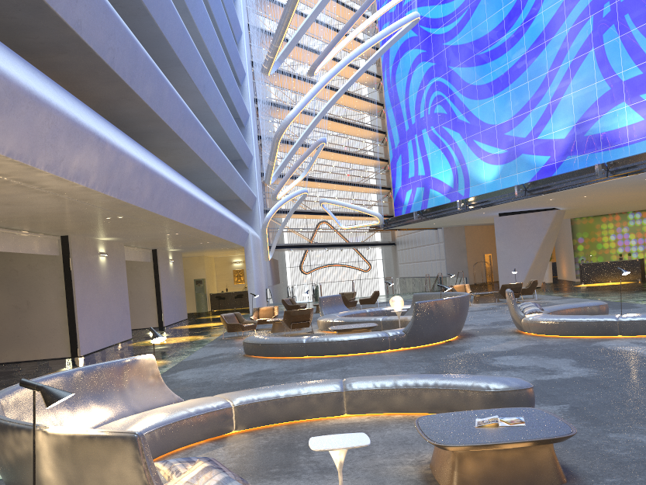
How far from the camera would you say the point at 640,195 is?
31919 millimetres

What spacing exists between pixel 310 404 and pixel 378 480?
8.22 ft

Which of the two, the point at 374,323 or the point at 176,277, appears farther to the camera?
the point at 176,277

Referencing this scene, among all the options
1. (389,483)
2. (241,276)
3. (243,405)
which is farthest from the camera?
(241,276)

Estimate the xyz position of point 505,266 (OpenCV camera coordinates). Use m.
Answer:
(9.66, 1.29, 36.70)

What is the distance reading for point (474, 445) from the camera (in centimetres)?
507

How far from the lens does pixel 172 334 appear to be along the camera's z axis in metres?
24.7

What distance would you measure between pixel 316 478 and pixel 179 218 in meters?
13.4

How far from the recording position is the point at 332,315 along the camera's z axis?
21253 mm

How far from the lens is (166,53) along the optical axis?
72.7 feet

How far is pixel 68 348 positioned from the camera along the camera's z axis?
1902 cm

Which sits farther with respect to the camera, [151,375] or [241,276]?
[241,276]

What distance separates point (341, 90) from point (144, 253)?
37.5 ft

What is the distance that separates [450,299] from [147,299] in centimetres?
1831

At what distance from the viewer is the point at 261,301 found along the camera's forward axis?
39.0 metres

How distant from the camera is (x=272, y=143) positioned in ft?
92.1

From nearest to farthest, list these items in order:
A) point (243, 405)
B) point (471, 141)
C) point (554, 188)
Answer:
point (243, 405)
point (554, 188)
point (471, 141)

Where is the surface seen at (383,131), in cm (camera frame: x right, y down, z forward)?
(556, -1019, 6408)

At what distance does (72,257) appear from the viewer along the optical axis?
62.8ft

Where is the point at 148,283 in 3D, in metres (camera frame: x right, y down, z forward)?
(-7.65, 1.80, 29.91)

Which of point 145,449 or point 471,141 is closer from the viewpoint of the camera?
point 145,449

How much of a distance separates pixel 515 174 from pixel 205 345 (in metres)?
18.8

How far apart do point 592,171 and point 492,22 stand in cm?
1147
